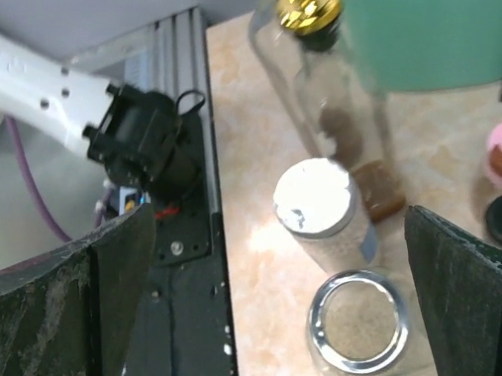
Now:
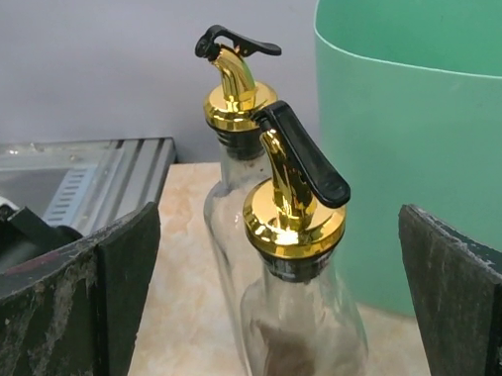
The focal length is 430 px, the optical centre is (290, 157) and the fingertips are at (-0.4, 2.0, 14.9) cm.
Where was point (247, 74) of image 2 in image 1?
out of view
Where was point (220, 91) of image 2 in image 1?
out of view
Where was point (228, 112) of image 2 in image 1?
out of view
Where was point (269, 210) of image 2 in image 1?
[292, 8]
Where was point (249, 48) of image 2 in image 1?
out of view
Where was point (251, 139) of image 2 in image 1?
out of view
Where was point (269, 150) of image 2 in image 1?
out of view
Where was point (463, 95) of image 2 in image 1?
out of view
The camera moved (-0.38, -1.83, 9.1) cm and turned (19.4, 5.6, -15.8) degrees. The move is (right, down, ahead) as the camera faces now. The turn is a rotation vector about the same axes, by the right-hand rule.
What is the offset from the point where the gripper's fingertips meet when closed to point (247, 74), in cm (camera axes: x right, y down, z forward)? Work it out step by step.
In image 1: out of view, so can't triangulate
Estimated depth ≈ 19.2 cm
Right of the camera = (x - centre x) × depth / focal length = (247 - 290) × 19.2 / 430 = -1.9 cm
Down from the camera = (y - centre y) × depth / focal length = (74 - 157) × 19.2 / 430 = -3.7 cm
From the fingertips = (right, down, depth) - fingertips = (-1.9, -3.7, 19.2) - (-0.4, 2.0, 14.9) = (-1.5, -5.7, 4.3) cm
If I closed now, would that point be between the fingertips? no
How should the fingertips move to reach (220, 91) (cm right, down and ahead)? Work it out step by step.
In image 1: out of view, so can't triangulate
Estimated depth ≈ 20.2 cm
Right of the camera = (x - centre x) × depth / focal length = (220 - 290) × 20.2 / 430 = -3.3 cm
Down from the camera = (y - centre y) × depth / focal length = (91 - 157) × 20.2 / 430 = -3.1 cm
From the fingertips = (right, down, depth) - fingertips = (-3.3, -3.1, 20.2) - (-0.4, 2.0, 14.9) = (-2.9, -5.1, 5.3) cm
If I closed now, would that point be between the fingertips? no
